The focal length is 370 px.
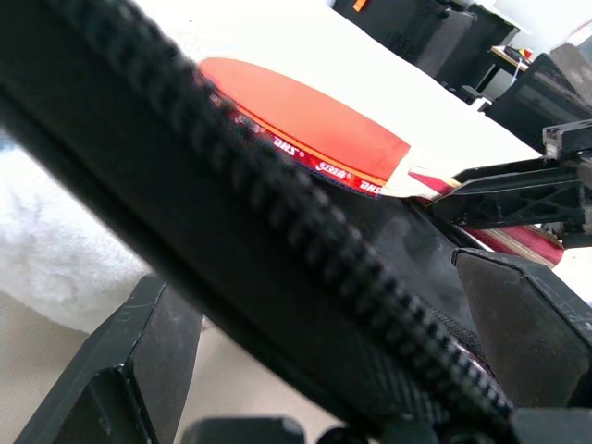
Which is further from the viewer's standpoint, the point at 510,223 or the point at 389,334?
the point at 510,223

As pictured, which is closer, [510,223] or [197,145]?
[197,145]

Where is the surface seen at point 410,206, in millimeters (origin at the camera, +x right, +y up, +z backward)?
(69, 10, -218)

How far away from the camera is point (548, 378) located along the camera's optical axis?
6.6 cm

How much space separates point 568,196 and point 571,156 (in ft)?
0.067

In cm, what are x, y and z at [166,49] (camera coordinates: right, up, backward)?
(-1.6, 2.3, -4.6)

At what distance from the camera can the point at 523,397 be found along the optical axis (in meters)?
0.073

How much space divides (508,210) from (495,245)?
0.090ft

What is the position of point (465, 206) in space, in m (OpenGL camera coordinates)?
(0.089, 0.009, -0.188)

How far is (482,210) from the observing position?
0.185 metres

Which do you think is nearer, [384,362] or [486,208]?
[384,362]

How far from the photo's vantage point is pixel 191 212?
0.046 metres

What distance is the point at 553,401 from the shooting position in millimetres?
64

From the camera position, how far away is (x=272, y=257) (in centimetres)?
4.8

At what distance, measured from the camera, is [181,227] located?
47 mm

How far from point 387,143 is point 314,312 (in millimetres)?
184

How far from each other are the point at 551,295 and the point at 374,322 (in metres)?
0.042

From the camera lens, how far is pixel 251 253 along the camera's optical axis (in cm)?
4.8

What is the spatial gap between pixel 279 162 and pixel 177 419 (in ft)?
0.187

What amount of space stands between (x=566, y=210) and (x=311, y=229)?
0.180 m

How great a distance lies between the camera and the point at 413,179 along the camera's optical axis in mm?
198
